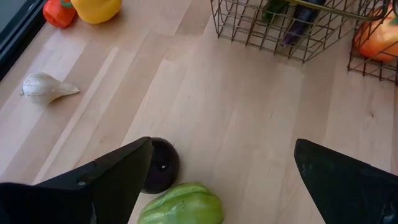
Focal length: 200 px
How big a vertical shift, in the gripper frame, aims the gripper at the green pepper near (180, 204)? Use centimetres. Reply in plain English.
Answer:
You need 11.1 cm down.
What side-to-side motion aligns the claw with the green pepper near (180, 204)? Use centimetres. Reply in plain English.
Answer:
3.2 cm to the left, more or less.
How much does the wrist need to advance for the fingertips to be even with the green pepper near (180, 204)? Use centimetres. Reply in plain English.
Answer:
The green pepper near (180, 204): 7.5 cm.
